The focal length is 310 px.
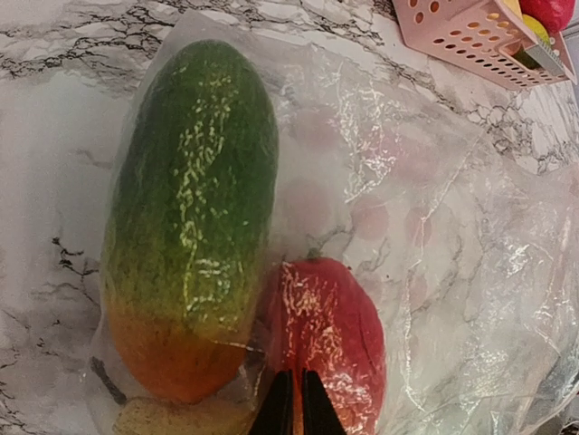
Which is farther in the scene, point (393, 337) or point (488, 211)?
point (488, 211)

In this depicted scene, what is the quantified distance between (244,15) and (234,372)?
169 millimetres

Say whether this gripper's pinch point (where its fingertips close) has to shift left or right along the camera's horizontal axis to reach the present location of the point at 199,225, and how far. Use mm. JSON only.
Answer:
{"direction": "left", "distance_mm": 25}

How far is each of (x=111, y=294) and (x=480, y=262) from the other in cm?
25.0

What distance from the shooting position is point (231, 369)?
8.2cm

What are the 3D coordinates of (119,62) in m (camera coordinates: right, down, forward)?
(-0.082, -0.075, 0.113)

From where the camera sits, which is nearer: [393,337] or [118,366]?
[118,366]

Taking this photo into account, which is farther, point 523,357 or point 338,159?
point 523,357

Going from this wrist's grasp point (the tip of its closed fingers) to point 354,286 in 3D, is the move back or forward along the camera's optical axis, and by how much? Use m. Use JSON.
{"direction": "forward", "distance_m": 0.030}

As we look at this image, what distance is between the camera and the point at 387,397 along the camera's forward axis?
172 millimetres

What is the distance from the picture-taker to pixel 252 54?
14.1 centimetres

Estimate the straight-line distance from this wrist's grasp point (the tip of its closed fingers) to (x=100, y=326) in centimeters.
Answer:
8.6

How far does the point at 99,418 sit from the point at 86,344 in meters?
0.038

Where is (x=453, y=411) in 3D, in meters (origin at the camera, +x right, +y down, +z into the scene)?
(0.137, 0.162, 0.205)

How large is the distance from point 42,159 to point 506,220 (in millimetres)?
339

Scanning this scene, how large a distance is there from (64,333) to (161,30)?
0.148 m

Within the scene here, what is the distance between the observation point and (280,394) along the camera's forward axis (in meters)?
0.076

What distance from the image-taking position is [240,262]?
80mm

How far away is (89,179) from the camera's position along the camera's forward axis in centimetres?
10.9

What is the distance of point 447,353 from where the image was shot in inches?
7.79

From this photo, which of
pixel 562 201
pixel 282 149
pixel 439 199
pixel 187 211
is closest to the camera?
pixel 187 211

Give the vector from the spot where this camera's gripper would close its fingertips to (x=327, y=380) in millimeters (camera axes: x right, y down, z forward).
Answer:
(11, 5, 11)

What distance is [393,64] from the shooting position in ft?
0.605

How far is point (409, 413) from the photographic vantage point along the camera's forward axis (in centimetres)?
18.1

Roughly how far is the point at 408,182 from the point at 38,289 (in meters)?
0.207

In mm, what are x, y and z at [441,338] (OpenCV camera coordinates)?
(107, 83, 195)

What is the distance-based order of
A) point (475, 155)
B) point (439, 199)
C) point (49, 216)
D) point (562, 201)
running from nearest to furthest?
point (49, 216)
point (439, 199)
point (475, 155)
point (562, 201)
